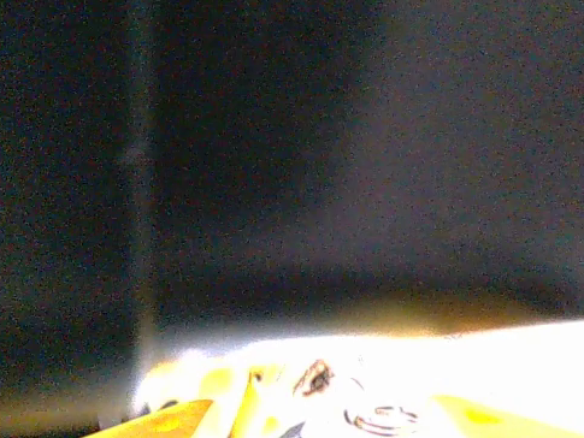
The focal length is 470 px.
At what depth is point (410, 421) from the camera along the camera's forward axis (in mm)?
126

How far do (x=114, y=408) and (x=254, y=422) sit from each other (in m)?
0.037

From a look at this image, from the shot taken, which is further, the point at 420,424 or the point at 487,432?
the point at 420,424

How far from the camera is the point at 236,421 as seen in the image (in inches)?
5.08

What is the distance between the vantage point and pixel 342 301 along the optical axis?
10.6cm

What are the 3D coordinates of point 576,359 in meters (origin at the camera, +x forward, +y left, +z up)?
(0.077, -0.049, -0.024)

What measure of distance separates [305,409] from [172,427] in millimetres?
72

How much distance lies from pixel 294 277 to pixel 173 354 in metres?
0.033

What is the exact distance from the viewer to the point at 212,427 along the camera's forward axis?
0.280 feet

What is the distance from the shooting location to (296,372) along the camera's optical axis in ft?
0.423

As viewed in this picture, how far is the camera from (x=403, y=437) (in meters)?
0.129

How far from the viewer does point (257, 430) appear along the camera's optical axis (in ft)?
0.425

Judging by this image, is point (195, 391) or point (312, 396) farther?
point (312, 396)

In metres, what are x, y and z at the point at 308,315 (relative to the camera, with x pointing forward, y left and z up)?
(0.110, -0.004, -0.023)

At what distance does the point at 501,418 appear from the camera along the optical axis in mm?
75

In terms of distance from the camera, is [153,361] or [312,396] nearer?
[153,361]

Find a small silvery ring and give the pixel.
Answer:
(381, 416)
